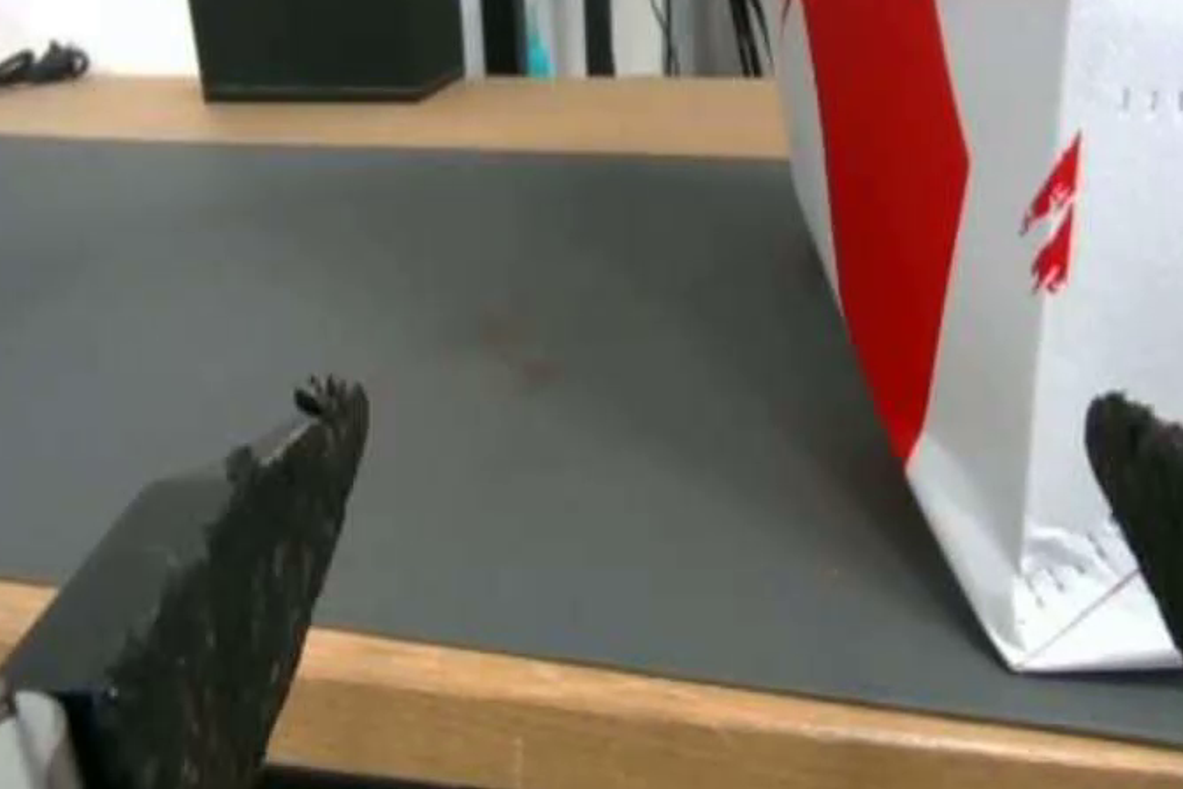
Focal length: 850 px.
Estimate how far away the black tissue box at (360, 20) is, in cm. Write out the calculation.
Real span ≈ 22.4 cm
Edge pixels: (194, 26), (459, 17)
Span in pixels = √((459 - 194)² + (26 - 17)²) = 265 px
Depth = focal length × real span / span in pixels = 850 × 22.4 / 265 = 71.8 cm
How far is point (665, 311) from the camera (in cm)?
37.2
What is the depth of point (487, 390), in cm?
32.2
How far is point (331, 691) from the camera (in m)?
0.220
